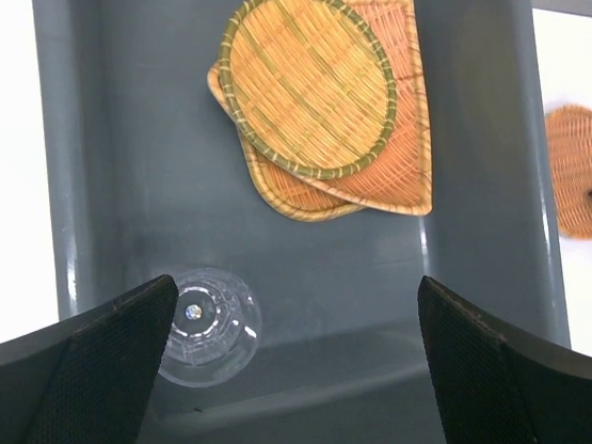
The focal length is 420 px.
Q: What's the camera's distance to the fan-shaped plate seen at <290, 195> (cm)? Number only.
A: 40.1
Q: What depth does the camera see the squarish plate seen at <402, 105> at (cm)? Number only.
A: 42.7
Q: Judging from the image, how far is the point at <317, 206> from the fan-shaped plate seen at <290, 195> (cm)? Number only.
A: 2.8
